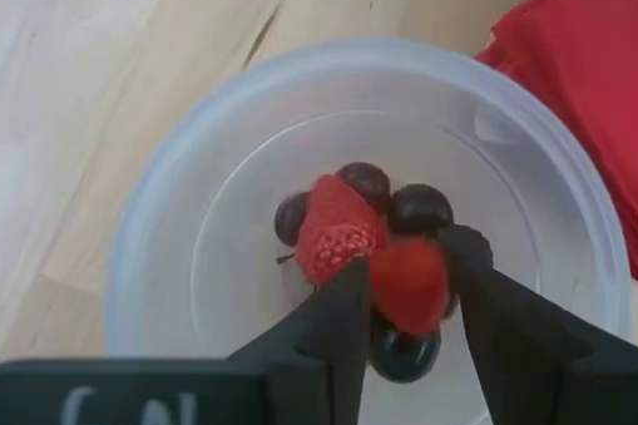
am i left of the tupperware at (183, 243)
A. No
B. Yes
A.
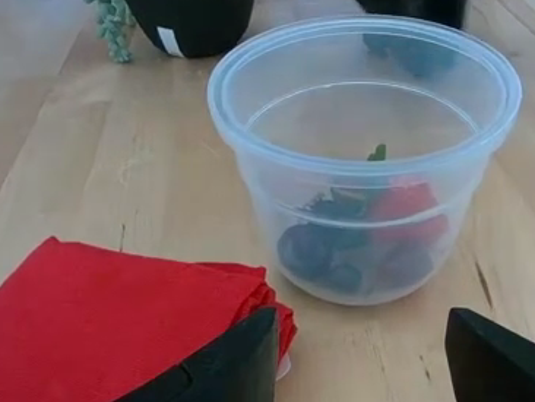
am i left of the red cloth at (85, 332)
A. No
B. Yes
A.
